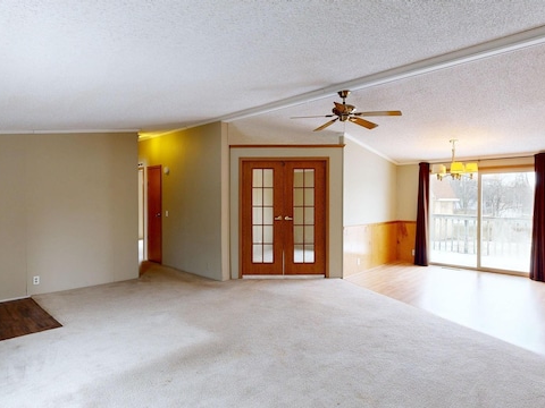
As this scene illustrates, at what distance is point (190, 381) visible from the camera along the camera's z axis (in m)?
2.69

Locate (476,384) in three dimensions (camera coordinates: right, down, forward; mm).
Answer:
(1448, 1292, 2745)

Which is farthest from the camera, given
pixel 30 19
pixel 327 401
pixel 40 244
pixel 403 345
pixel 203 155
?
pixel 203 155

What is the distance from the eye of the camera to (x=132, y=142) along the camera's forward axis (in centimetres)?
575

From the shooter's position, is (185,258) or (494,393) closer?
(494,393)

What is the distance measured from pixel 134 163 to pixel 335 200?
3.26 m

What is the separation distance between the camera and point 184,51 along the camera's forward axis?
2556 mm

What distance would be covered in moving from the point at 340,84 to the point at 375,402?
2831 millimetres

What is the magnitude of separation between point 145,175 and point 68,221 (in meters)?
2.41

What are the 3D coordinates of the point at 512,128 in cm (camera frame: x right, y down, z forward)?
(337, -106, 545)

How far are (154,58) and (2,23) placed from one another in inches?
37.4

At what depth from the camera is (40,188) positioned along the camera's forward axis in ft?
16.2

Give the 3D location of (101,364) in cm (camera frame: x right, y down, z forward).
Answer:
(-138, 129, 292)

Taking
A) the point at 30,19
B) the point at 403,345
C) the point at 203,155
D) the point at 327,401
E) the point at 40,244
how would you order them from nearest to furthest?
1. the point at 30,19
2. the point at 327,401
3. the point at 403,345
4. the point at 40,244
5. the point at 203,155

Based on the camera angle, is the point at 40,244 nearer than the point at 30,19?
No

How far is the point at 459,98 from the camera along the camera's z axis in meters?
4.46

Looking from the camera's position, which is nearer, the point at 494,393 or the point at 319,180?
the point at 494,393

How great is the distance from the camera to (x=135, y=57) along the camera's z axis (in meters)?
2.57

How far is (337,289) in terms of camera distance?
5365 mm

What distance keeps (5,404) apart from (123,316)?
1693mm

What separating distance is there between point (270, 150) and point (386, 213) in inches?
144

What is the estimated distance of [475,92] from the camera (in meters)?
4.24

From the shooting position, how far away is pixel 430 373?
2.90 m
